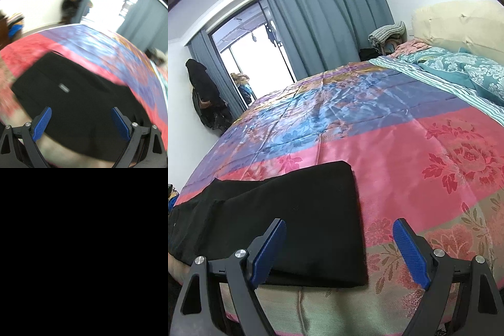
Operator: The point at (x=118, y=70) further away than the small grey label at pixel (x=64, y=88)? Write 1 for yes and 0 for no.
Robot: 1
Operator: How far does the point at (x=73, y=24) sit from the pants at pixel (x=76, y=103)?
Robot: About 721 mm
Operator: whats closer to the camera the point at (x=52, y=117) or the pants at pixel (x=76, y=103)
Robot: The point at (x=52, y=117)
